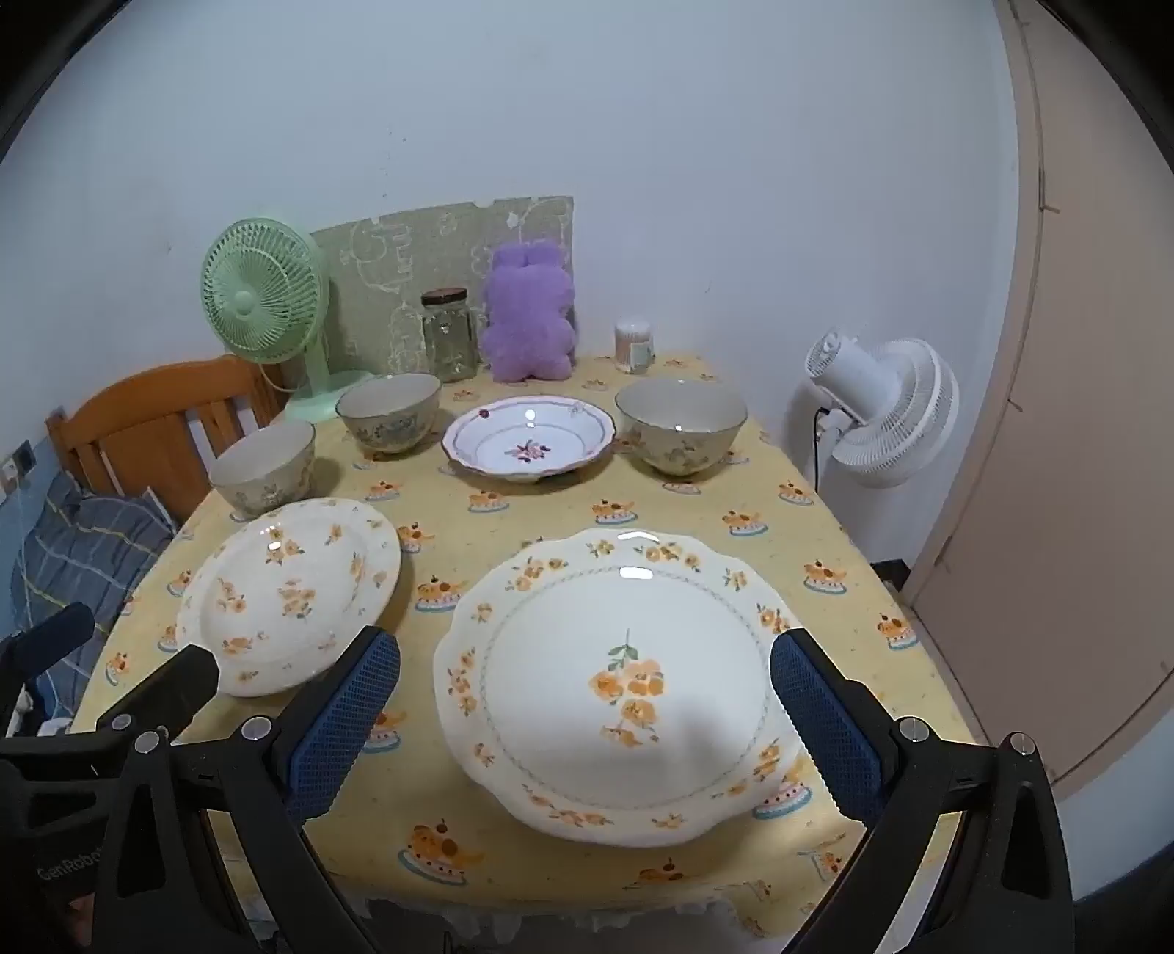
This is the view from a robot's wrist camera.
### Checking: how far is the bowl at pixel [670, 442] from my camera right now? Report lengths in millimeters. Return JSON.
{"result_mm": 379}

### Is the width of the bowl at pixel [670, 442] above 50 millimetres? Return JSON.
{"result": true}

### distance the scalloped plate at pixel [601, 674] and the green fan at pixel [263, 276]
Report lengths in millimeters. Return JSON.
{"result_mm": 578}

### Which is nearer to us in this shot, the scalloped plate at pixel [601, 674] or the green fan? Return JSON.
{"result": "scalloped plate"}

